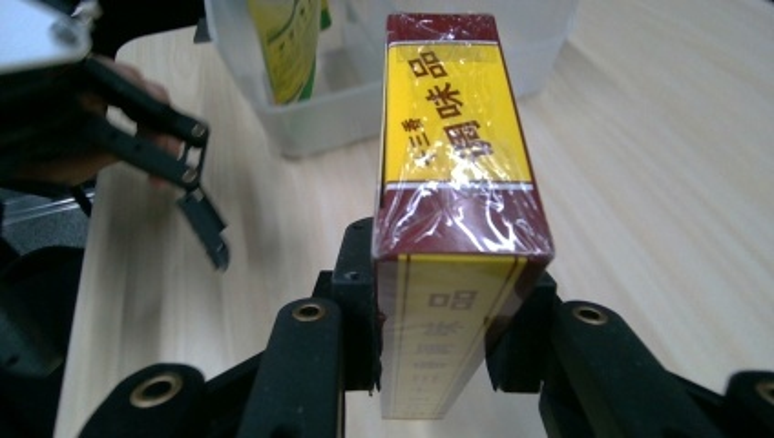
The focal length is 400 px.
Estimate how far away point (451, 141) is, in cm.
6.2
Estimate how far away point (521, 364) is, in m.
0.076
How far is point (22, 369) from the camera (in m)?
0.152
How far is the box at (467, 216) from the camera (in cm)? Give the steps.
Actual span ≈ 2.3 cm
Endpoints: (375, 216), (544, 216)
Span in pixels = 544 − 375 = 169 px
Depth = focal length × actual span / span in pixels = 400 × 2.3 / 169 = 5.4 cm
